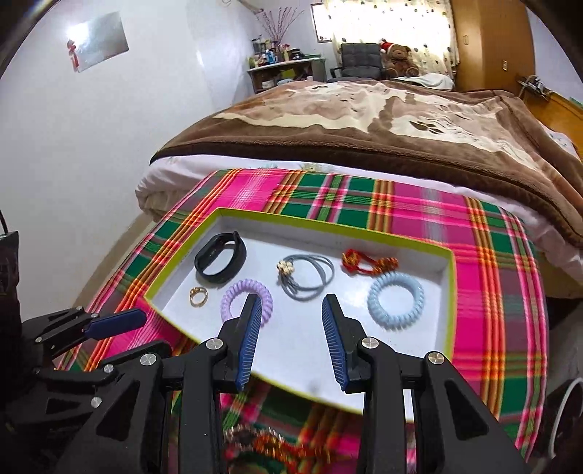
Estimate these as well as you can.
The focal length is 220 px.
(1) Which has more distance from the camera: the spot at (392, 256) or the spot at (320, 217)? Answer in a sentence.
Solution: That would be the spot at (320, 217).
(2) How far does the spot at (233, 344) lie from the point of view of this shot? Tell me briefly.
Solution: 8.0 cm or so.
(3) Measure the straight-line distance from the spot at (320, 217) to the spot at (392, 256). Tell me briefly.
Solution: Close to 10.9 cm.
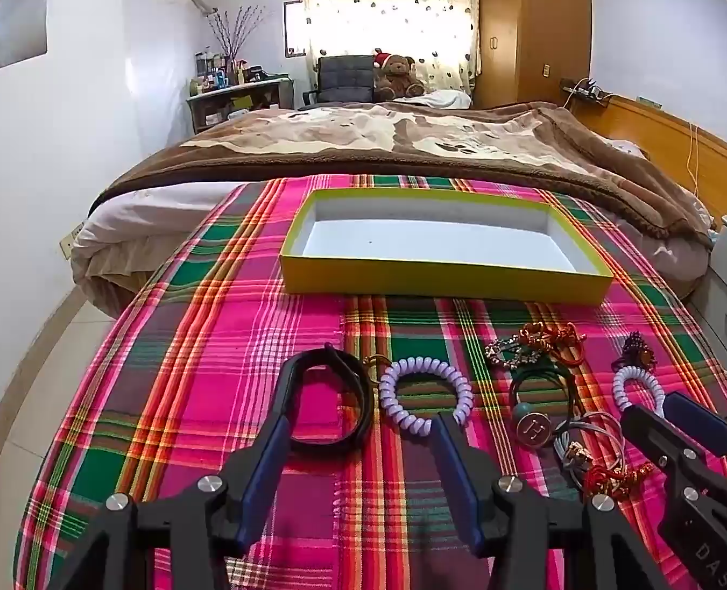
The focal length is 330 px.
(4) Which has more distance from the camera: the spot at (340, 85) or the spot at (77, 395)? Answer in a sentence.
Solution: That would be the spot at (340, 85).
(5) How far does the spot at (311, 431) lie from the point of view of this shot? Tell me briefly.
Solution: 16.4 cm or so.
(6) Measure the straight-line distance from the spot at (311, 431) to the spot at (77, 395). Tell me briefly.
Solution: Close to 18.6 cm.
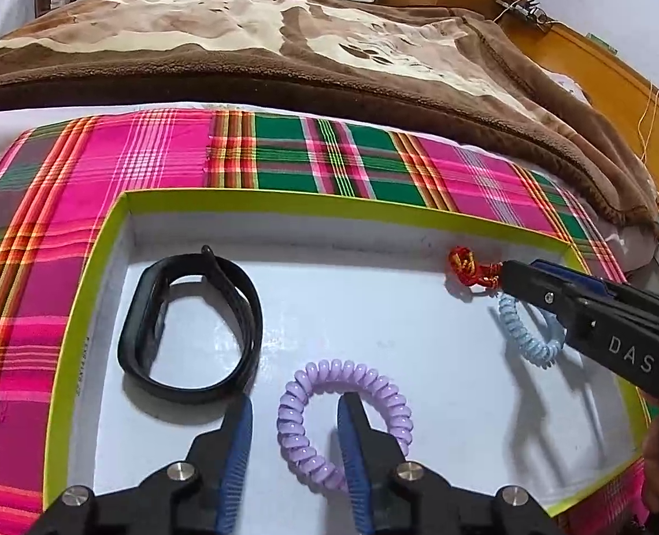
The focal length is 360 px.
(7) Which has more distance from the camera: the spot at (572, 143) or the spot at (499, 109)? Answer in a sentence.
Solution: That would be the spot at (499, 109).
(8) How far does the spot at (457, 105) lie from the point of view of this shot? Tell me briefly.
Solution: 44.2 cm or so.
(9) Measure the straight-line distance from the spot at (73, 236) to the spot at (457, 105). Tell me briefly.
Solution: Close to 47.7 cm.
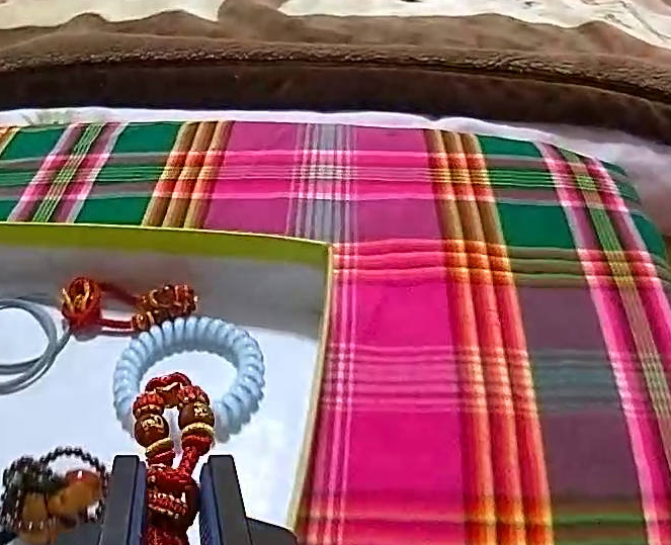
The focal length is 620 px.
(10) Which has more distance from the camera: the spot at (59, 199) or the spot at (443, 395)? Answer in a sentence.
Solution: That would be the spot at (59, 199).
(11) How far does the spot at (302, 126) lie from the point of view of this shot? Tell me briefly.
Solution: 35.6 cm or so.
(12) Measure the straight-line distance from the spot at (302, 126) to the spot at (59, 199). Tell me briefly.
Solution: Close to 14.3 cm.
